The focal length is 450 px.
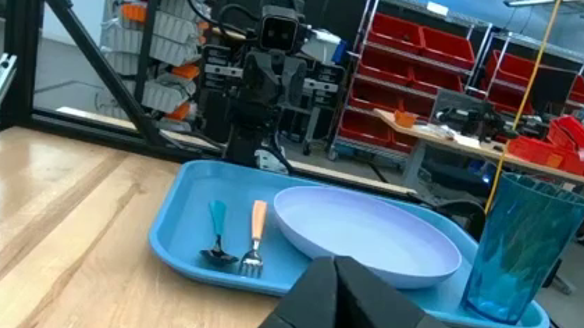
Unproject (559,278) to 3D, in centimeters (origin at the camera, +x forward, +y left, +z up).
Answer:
(282.5, -172.3, -73.9)

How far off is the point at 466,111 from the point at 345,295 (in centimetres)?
291.4

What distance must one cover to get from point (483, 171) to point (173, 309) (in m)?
3.349

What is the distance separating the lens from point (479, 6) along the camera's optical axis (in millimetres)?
4934

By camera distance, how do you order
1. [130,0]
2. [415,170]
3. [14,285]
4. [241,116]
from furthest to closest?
[415,170], [130,0], [241,116], [14,285]

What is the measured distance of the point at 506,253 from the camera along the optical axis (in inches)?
18.10

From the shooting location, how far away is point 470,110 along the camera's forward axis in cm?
279.6

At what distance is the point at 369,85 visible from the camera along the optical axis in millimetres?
3967

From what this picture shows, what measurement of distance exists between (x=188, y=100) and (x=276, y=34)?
262.2 cm

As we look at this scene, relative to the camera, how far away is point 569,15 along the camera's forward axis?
195.70 inches

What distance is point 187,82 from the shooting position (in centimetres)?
302.4

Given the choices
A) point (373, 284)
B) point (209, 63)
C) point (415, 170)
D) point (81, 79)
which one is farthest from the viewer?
point (81, 79)

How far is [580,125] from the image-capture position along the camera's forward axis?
2615mm

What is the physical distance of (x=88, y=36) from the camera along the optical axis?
664 mm

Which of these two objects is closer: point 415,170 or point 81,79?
point 415,170

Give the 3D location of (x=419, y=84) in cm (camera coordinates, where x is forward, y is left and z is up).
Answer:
(381.8, -106.7, 66.6)

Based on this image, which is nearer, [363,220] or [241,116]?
[363,220]

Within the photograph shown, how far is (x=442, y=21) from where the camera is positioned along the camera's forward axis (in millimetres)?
4240

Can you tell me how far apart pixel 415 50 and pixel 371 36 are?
14.96 inches

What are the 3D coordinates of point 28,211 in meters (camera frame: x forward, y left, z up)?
(0.451, 0.271, -0.049)

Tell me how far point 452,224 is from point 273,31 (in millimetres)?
393

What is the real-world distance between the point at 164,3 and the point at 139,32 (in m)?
0.218

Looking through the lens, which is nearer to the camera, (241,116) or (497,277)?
(497,277)
